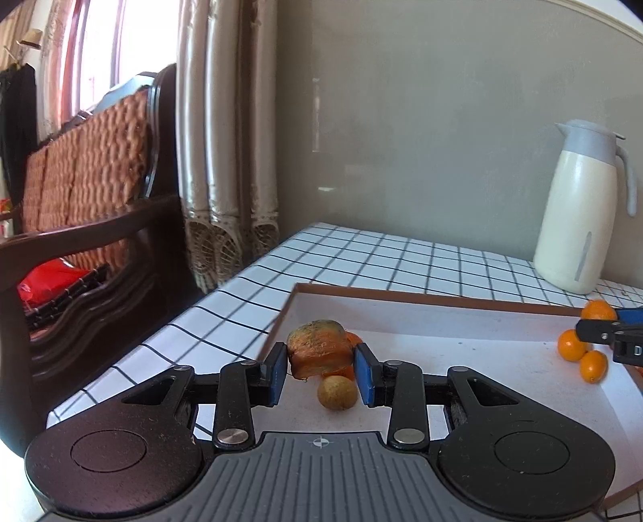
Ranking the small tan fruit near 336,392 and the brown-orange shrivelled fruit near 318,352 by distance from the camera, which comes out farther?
the small tan fruit
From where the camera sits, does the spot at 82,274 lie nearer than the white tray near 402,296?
nope
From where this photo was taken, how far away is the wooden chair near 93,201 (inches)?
25.7 in
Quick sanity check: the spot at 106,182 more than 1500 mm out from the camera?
nope
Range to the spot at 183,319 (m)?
0.298 m
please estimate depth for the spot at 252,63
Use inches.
17.9 in
